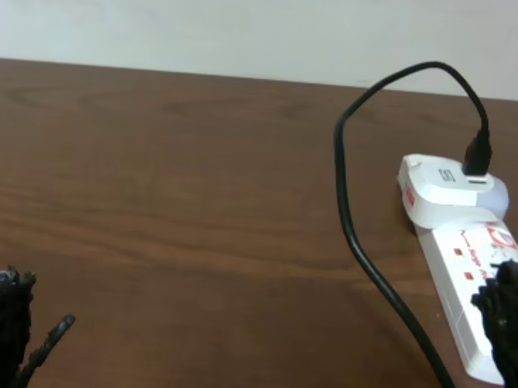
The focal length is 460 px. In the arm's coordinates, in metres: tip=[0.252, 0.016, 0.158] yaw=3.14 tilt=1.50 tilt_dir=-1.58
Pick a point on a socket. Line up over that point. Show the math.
Socket: pixel (465, 274)
Spot straight below the gripper: below the image
Error right in the image ≈ 0.145 m
Error up in the image ≈ 0.154 m
Image right, in the arm's axes = (cos(yaw), sin(yaw)) = (cos(3.14), sin(3.14)) = (-1.000, 0.002)
Image up, in the arm's axes = (-sin(yaw), cos(yaw)) = (-0.002, -1.000)
Move = error right × image right + error up × image up = 0.145 × (-1.000, 0.002) + 0.154 × (-0.002, -1.000) = (-0.145, -0.154) m
Goal = tip + move = (0.252, 0.016) + (-0.145, -0.154) = (0.107, -0.138) m
Length of the move = √((-0.145)² + (-0.154)²) = 0.212 m
Already lined up (within 0.02 m)? 0.212 ≥ 0.02, so no
